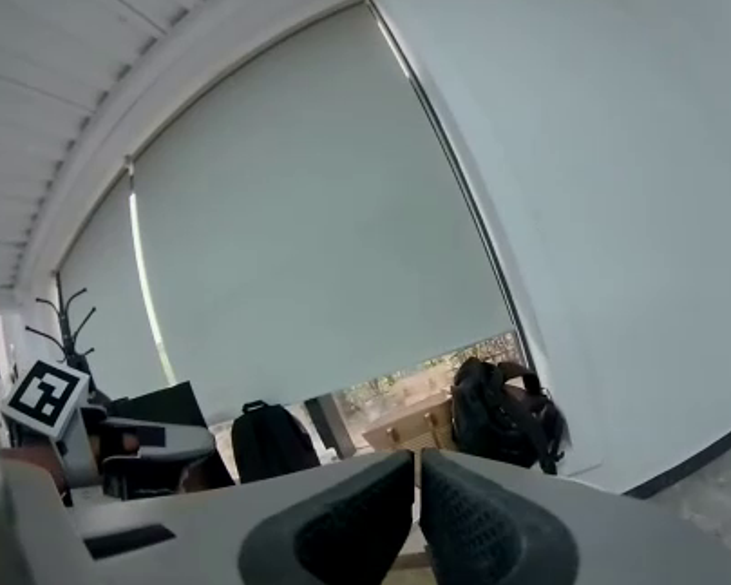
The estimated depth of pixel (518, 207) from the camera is 73 cm.
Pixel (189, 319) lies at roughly 141 cm from the camera.
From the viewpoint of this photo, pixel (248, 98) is 132 cm away.
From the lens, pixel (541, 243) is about 71 cm away.
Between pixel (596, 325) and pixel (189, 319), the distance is 183 cm.
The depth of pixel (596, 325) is 66 cm.
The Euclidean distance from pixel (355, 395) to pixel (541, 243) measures 105 cm.
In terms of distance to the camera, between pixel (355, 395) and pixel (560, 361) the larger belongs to pixel (355, 395).
